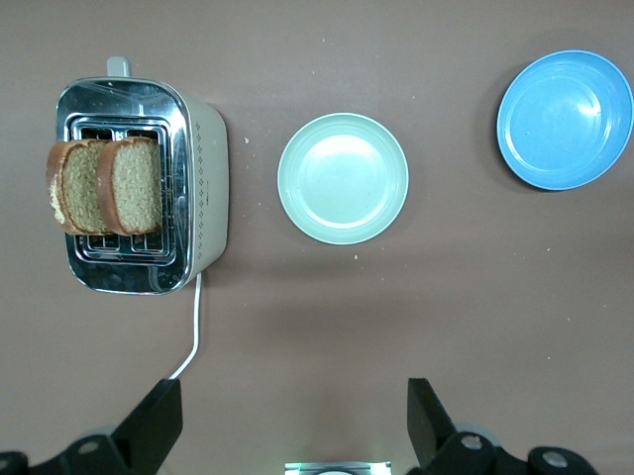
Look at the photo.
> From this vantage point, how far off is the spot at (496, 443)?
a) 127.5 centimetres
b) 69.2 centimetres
b)
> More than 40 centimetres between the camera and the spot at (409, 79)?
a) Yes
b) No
a)
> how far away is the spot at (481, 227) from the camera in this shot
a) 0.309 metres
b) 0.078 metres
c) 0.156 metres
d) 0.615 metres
d)
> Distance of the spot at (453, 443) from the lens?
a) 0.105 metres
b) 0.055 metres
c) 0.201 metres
a)
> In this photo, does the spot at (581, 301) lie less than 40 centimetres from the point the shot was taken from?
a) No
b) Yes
a)
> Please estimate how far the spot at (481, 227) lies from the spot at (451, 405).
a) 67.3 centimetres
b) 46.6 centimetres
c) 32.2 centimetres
c)
